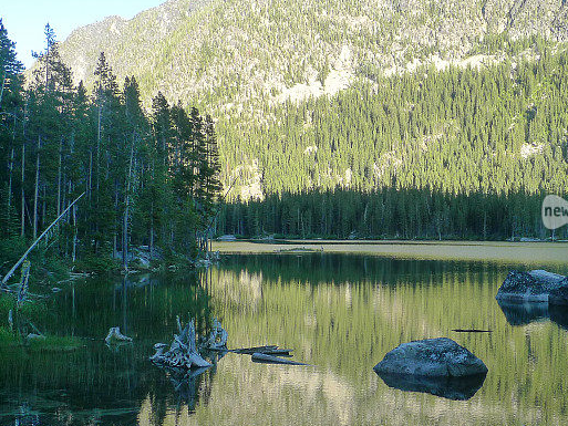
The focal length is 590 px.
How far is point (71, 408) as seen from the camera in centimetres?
1613

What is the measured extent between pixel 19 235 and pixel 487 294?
3596 cm

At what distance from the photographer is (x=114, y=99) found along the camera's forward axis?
7647cm

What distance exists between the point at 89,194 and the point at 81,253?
24.7 ft

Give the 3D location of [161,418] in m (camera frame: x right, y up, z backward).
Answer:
(-3.05, -5.17, -15.25)

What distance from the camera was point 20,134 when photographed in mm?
55387

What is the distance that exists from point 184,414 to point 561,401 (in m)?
10.5

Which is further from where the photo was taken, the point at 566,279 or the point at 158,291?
the point at 158,291

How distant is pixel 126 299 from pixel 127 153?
31.5 m

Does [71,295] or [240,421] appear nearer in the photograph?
[240,421]

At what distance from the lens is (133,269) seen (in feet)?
205

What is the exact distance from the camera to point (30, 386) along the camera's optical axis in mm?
18320

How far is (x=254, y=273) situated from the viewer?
185 feet

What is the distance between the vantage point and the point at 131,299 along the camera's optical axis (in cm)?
3899

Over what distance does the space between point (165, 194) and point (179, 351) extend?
4766cm

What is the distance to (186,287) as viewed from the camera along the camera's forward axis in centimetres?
4600

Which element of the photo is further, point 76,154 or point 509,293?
point 76,154

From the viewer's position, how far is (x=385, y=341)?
24.8 m

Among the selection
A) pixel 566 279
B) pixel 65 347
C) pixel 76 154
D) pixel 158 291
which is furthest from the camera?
pixel 76 154

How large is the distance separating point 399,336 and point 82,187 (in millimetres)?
47857

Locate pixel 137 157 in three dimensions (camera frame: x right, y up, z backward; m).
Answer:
(-16.49, 6.30, -69.48)

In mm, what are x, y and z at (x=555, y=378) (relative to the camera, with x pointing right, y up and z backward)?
(8856, -5439, -18574)

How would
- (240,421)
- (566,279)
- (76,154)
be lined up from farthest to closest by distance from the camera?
(76,154) → (566,279) → (240,421)
